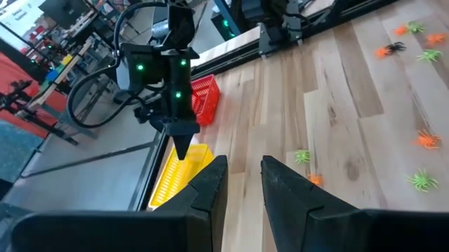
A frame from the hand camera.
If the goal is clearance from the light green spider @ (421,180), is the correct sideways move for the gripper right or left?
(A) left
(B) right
A
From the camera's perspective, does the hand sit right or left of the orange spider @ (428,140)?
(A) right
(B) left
B
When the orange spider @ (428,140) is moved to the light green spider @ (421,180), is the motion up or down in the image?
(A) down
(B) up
A
